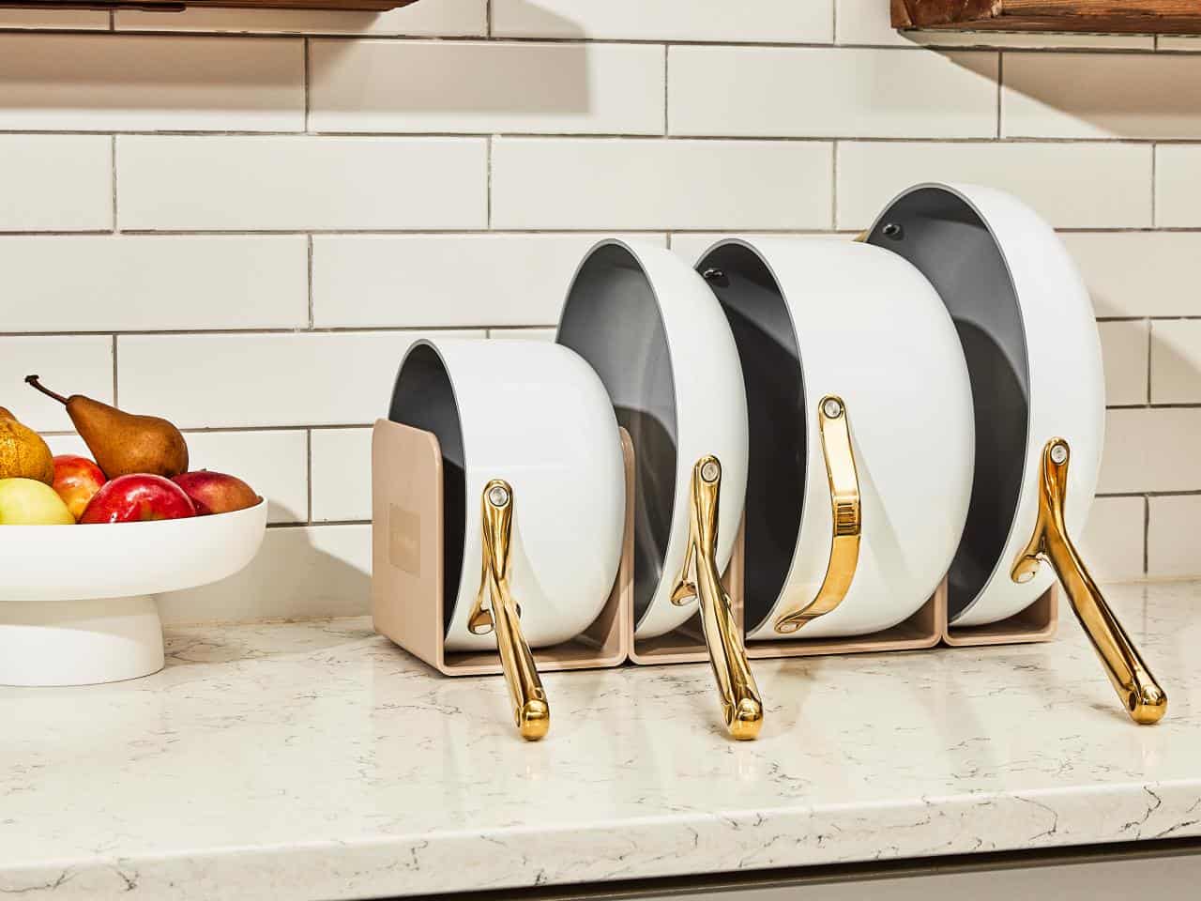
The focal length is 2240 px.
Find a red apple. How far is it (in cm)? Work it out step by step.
Position in the image: (138, 501)
Edge pixels: (88, 505), (188, 496)
Span in the image = √((188 − 88)² + (505 − 496)²) = 100 px
Actual span ≈ 6.7 cm
Distance = focal length × actual span / span in the image = 2240 × 6.7 / 100 = 150.1 cm
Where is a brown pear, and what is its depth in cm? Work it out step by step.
Position in the image: (124, 437)
Edge pixels: (25, 380), (187, 468)
Span in the image = √((187 − 25)² + (468 − 380)²) = 184 px
Actual span ≈ 12.8 cm
Distance = focal length × actual span / span in the image = 2240 × 12.8 / 184 = 155.8 cm
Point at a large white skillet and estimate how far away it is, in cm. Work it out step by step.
Position in the image: (1019, 407)
Edge pixels: (968, 188), (1133, 717)
Span in the image = √((1133 − 968)² + (717 − 188)²) = 554 px
Actual span ≈ 39.1 cm
Distance = focal length × actual span / span in the image = 2240 × 39.1 / 554 = 158.1 cm
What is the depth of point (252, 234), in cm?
173.5
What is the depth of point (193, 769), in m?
1.366
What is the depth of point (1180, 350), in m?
1.907
